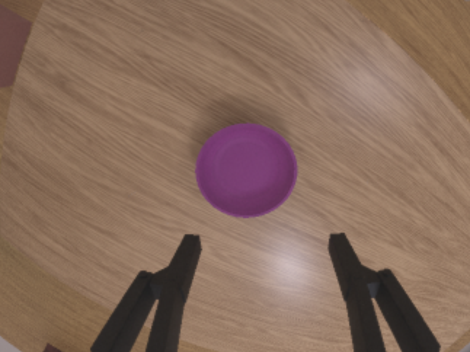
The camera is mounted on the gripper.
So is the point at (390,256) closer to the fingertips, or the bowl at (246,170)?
bowl
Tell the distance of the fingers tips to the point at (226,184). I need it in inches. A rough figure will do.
5
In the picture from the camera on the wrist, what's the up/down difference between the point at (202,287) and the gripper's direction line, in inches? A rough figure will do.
7 down
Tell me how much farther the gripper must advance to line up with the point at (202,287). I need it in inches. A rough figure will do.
4
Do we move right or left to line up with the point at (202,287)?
left
